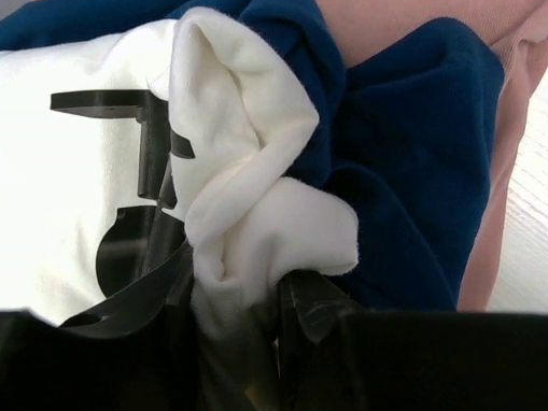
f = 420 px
Prompt: So how far away from us is pixel (x=38, y=174) in this picture in millimetres? A rough figure will do. Say it as you would aloud.
Response: One hundred sixty-one millimetres

Prompt: Pixel (x=275, y=189) or pixel (x=424, y=52): which one is farther away from the camera?
Response: Pixel (x=424, y=52)

Prompt: What distance separates pixel (x=499, y=122) from the camera in millimetres? A rough figure will do. Say it as you would aloud.
Response: One hundred sixty-eight millimetres

